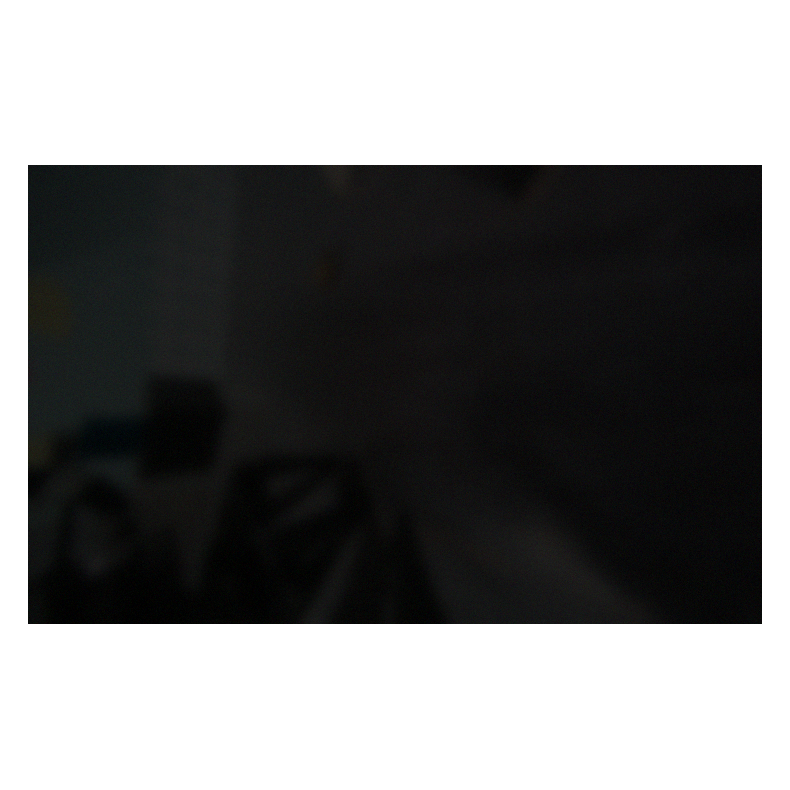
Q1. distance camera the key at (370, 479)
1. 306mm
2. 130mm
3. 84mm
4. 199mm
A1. 4

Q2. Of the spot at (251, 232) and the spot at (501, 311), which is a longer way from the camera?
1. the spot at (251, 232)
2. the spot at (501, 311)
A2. 1

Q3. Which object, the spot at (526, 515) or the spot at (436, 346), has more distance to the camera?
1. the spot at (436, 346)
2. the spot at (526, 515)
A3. 1

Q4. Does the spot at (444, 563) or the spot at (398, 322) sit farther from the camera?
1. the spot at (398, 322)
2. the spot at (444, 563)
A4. 1

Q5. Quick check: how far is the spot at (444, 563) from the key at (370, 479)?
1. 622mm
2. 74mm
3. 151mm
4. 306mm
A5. 2

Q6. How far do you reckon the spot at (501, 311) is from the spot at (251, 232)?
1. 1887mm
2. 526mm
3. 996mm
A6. 2

